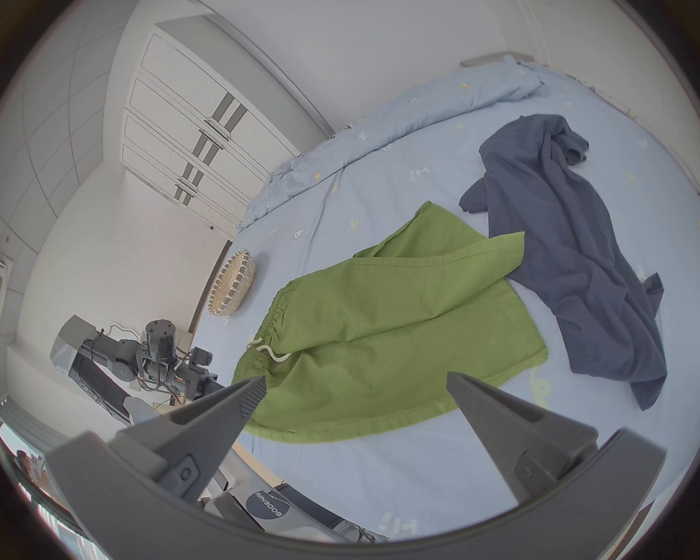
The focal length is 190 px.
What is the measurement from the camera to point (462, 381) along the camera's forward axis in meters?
0.074

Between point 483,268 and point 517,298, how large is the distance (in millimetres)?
59

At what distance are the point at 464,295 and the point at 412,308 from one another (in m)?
0.074

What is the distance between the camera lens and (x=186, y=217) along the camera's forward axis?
2.628 meters

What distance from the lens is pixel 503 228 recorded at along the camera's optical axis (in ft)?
0.745

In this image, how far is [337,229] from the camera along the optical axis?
49.0 cm

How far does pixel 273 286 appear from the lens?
1.792ft

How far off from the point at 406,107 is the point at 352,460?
0.923 m

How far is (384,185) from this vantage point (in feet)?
1.528

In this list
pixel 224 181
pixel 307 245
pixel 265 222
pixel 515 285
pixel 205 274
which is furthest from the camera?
pixel 205 274

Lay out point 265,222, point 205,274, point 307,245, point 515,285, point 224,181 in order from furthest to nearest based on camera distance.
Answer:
point 205,274
point 224,181
point 265,222
point 307,245
point 515,285

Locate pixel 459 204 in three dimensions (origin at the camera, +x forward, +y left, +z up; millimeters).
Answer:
(297, -190, 131)

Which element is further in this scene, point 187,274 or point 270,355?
point 187,274

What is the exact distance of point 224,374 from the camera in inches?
19.94

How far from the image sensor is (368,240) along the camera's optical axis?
0.400m

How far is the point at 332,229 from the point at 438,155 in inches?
13.08

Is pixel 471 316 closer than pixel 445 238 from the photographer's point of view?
Yes

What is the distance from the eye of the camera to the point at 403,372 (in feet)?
0.767

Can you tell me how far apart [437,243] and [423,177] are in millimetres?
206

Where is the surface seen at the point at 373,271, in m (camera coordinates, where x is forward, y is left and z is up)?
(0.322, -0.040, 0.014)

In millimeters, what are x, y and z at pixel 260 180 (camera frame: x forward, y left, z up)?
(1396, 730, 811)

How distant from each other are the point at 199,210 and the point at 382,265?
2.381 meters
